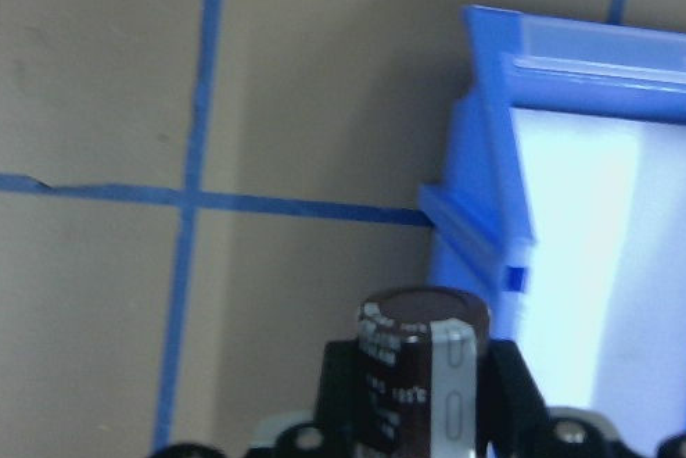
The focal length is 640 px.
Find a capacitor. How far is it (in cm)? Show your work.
Pixel: (421, 336)
Endpoints: (357, 379), (476, 383)
Span in pixels = sqrt((476 - 357)**2 + (383 - 379)**2) = 119 px
True span ~ 2.6 cm
Depth = focal length * true span / span in pixels = 640 * 2.6 / 119 = 14.0 cm
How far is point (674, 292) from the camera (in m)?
0.41
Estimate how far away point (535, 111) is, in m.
0.38
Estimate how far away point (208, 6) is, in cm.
34.6
